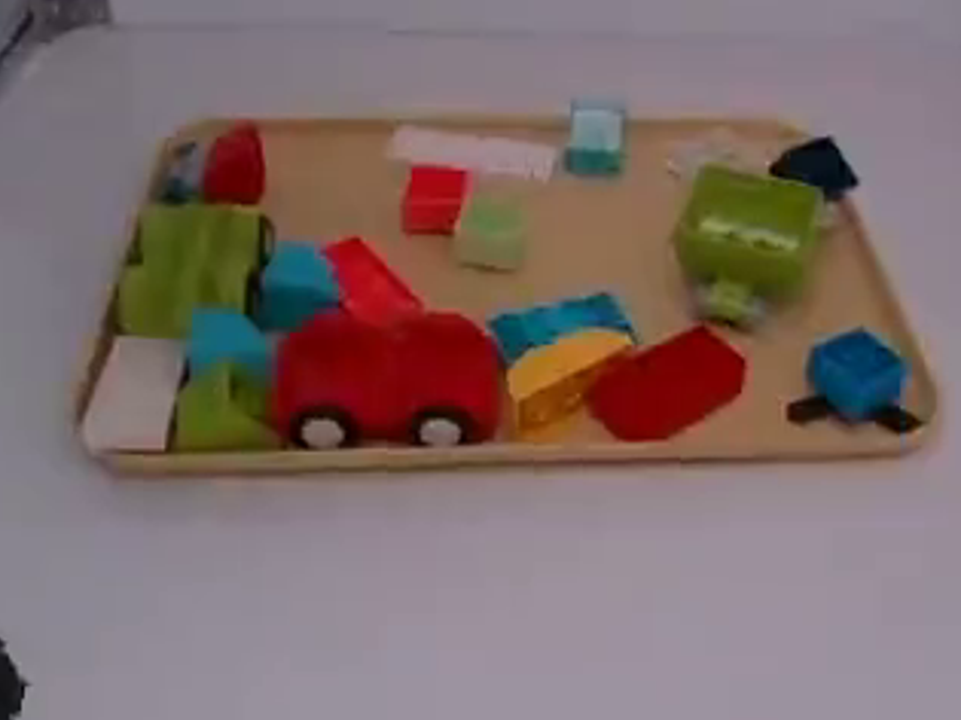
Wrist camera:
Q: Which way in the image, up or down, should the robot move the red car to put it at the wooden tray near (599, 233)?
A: Up.
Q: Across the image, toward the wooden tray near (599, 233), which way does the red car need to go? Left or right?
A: Right.
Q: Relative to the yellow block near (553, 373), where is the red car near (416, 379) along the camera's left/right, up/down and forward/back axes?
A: Left: 57 millimetres, down: 2 millimetres, back: 6 millimetres.
